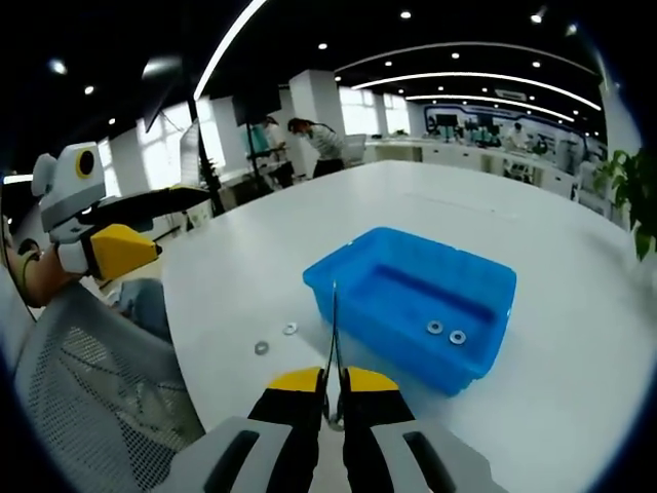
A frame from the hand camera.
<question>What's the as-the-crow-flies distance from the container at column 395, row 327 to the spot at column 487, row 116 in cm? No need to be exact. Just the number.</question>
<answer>599</answer>
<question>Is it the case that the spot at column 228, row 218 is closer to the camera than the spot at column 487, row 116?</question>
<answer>yep</answer>
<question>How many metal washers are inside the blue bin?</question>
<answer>There are two washers inside the blue bin.</answer>
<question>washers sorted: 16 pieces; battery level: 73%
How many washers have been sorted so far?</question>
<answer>16 pieces</answer>
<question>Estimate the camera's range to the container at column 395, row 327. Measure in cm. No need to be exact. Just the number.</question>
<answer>13</answer>
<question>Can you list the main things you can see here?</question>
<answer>I can see a white table, a blue plastic bin, some metal washers, a gripper with thin pointed tips, another yellow and white device, a mesh chair, green leaves and people in the background.</answer>
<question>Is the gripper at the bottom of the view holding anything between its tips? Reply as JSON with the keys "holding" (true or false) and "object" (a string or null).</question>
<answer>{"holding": false, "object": null}</answer>
